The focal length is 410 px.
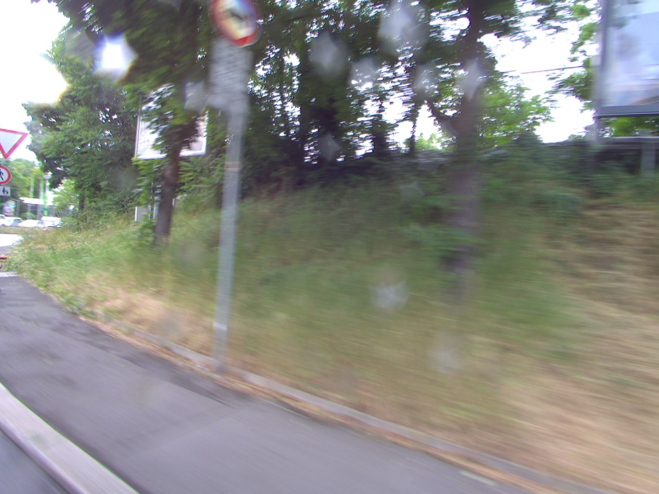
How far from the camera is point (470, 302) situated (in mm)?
4681

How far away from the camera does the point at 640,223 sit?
6800mm

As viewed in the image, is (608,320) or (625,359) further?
(608,320)

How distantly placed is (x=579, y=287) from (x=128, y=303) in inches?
259

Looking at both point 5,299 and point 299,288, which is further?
point 5,299

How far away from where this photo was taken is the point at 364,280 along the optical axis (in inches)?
203

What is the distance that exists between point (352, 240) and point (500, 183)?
138 inches

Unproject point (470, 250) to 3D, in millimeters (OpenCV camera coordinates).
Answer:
(1594, 46, 4683)

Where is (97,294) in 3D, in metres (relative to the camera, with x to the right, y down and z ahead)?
(-4.10, 0.81, 7.00)

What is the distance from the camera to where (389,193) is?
320 inches

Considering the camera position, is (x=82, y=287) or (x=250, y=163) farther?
(x=250, y=163)

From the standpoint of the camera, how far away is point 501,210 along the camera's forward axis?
24.6 feet

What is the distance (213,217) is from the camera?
10532 millimetres

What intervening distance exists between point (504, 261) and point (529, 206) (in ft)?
6.48

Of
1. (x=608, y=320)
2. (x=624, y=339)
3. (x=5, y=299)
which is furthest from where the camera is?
(x=5, y=299)

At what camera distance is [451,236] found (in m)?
4.59

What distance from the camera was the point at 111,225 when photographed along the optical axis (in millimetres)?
15715

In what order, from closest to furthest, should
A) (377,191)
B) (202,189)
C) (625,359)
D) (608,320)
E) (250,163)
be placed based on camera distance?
(625,359) < (608,320) < (377,191) < (250,163) < (202,189)

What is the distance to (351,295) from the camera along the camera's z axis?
4.99 metres

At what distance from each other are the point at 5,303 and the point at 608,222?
33.8 feet

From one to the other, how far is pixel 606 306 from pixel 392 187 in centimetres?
536

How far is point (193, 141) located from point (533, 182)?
22.2 ft

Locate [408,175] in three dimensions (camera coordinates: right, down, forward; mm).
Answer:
(1644, -1449, 8638)
